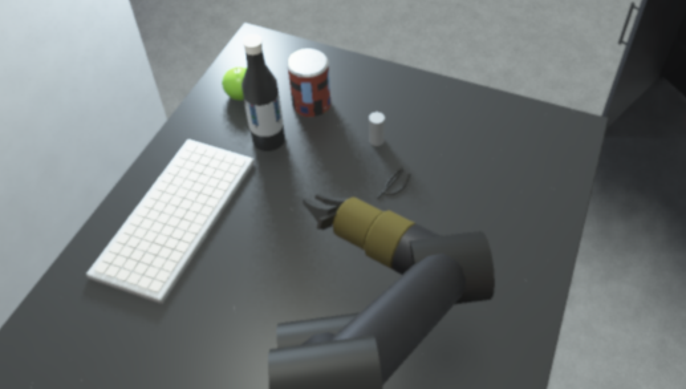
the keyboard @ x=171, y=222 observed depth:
1.18 m
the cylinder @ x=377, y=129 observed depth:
1.26 m
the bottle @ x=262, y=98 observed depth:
1.19 m
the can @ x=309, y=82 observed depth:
1.27 m
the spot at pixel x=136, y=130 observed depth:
1.82 m
